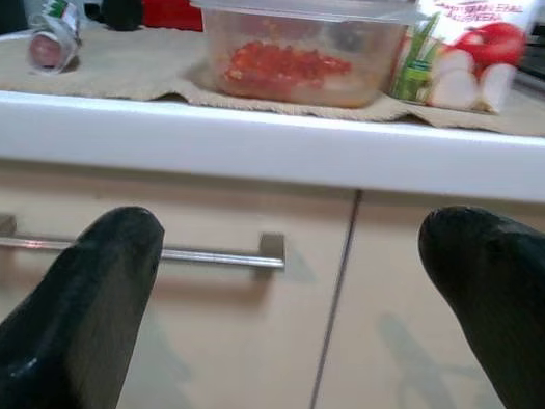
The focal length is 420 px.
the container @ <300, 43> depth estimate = 239 mm
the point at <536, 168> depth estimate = 246 mm
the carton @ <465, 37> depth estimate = 255 mm
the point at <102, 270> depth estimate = 70 mm
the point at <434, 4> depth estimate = 256 mm
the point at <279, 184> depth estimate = 264 mm
